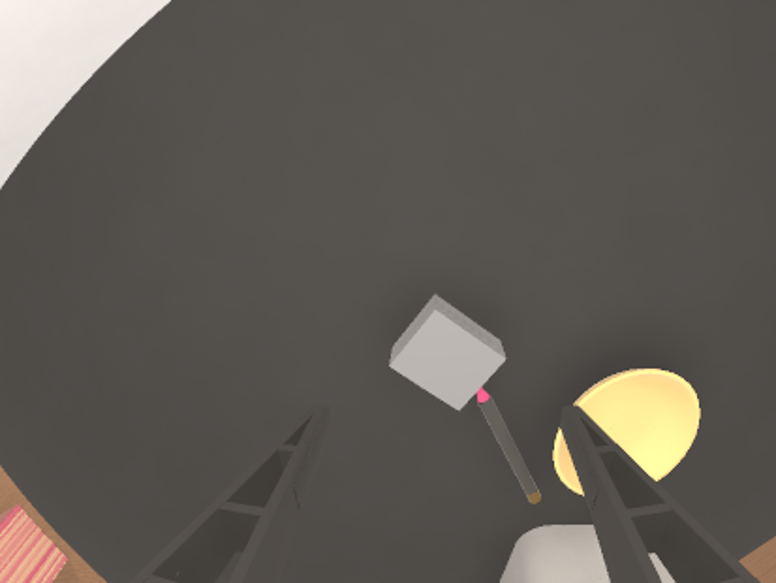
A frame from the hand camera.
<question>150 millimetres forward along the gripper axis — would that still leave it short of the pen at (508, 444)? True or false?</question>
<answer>False.</answer>
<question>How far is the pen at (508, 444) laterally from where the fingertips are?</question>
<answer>Right by 42 millimetres.</answer>
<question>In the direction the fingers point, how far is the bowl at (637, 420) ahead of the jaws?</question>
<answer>~125 millimetres.</answer>
